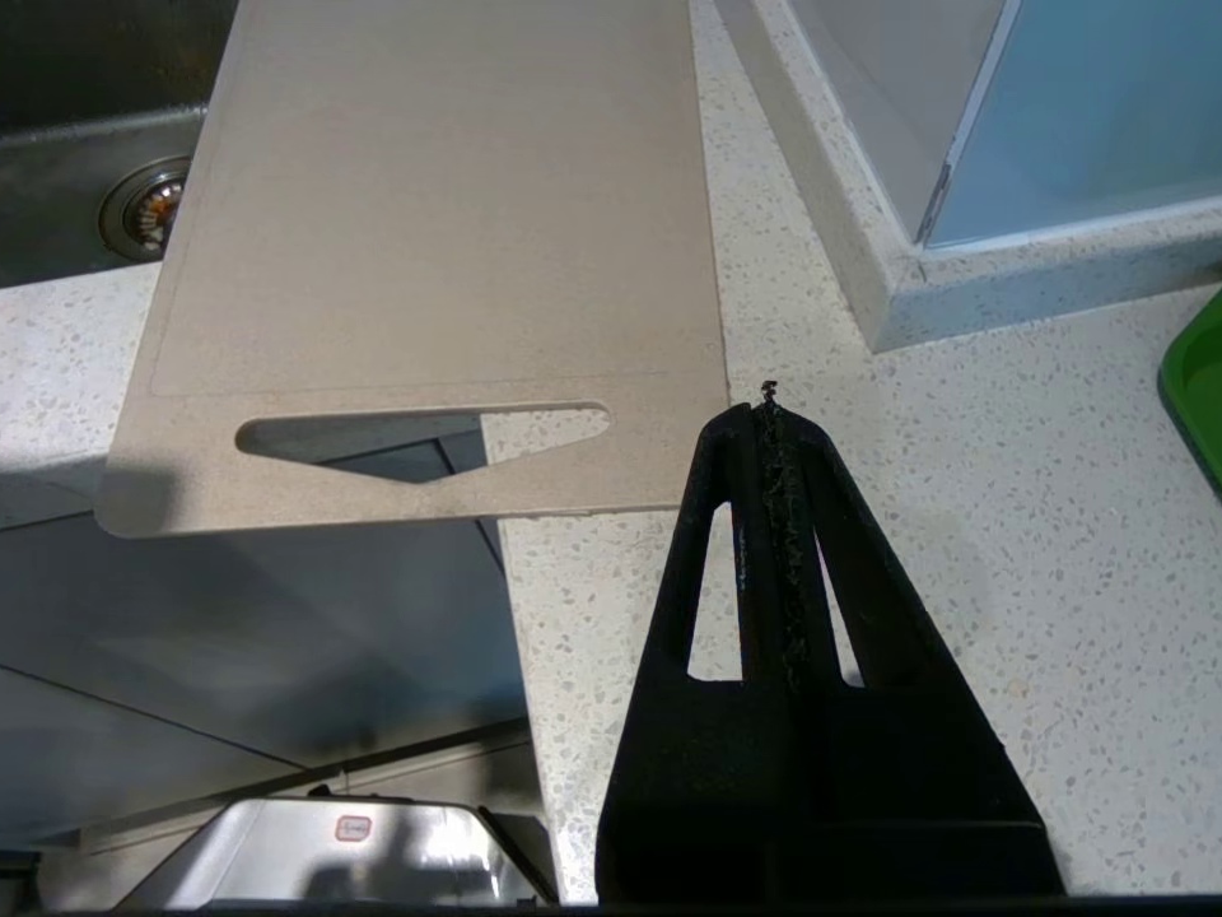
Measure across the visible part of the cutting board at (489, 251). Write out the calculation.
Real size ~ 25.5 cm
Edges: (161, 269), (711, 240)
Size in the image = sqrt((711 - 161)**2 + (269 - 240)**2) = 551 px
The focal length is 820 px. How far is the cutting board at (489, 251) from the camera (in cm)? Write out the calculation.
Distance = focal length * real size / size in the image = 820 * 25.5 / 551 = 37.9 cm
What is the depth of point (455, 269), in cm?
37.9
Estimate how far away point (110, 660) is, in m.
0.561
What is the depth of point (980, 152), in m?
0.290
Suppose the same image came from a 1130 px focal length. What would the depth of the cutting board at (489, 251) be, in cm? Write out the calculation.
Distance = focal length * real size / size in the image = 1130 * 25.5 / 551 = 52.3 cm
